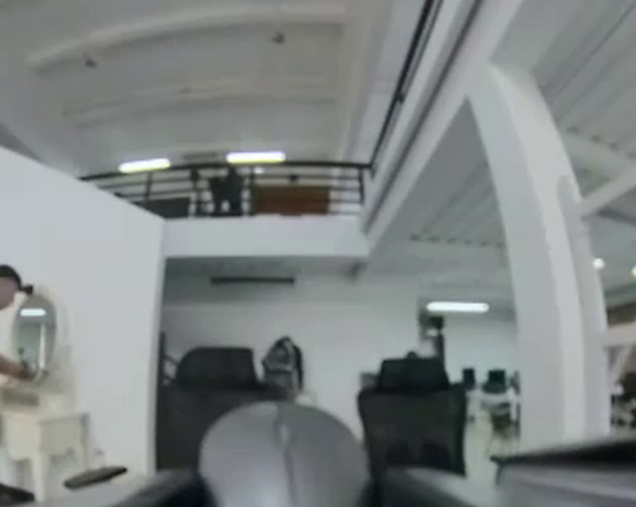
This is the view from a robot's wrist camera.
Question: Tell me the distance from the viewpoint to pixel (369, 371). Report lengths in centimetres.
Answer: 401.6 cm, roughly.

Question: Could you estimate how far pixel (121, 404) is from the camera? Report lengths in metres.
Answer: Maybe 1.424 m.

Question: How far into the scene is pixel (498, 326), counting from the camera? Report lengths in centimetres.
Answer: I'd estimate 534.1 cm.

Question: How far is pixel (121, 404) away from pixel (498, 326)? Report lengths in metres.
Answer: I get 6.047 m.

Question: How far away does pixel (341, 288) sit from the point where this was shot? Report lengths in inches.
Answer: Approximately 174.4 in.

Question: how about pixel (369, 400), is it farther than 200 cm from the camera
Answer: no

